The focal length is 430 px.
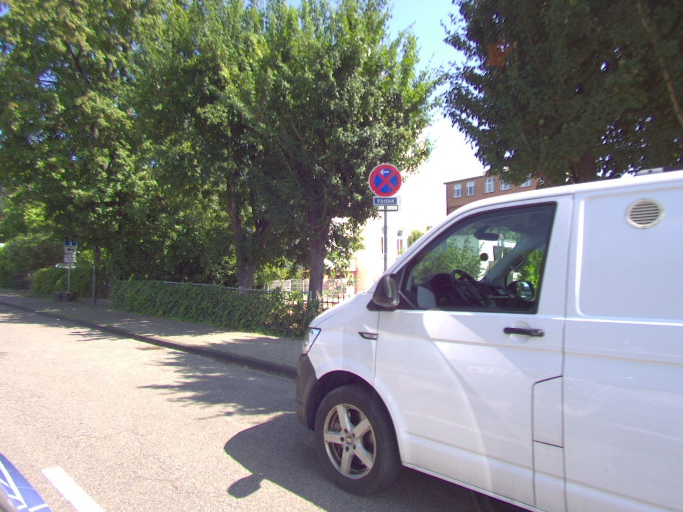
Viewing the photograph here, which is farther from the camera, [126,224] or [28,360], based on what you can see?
[126,224]

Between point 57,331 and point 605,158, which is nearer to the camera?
point 605,158

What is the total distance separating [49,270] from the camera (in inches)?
1015

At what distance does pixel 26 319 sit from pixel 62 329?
486 cm

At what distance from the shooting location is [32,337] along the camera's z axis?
13.1 metres

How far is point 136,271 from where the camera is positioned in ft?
53.6

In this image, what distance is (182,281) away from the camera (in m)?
17.9

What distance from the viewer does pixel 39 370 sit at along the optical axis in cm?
830

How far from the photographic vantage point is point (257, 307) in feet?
33.4

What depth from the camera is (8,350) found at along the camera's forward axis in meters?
10.5

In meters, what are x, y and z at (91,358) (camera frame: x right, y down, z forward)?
(-5.57, 2.21, 9.75)

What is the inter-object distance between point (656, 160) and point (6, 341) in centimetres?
1535

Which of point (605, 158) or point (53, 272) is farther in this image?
point (53, 272)

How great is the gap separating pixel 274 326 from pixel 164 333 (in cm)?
488

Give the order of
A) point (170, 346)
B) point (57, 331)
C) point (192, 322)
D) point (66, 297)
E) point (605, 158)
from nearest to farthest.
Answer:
point (605, 158) < point (170, 346) < point (192, 322) < point (57, 331) < point (66, 297)

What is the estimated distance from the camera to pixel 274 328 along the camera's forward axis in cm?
958

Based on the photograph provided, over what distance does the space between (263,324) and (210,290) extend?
8.78 metres

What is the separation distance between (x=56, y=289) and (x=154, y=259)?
7.77 meters

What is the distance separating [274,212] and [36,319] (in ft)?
42.8

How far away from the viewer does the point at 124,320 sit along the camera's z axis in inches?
589

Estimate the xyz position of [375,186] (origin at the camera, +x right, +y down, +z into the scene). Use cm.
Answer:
(71, -144, 919)

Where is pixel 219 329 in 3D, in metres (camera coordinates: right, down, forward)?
(-3.08, 1.81, 11.03)

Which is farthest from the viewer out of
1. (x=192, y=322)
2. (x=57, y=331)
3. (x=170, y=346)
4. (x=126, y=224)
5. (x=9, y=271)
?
(x=9, y=271)
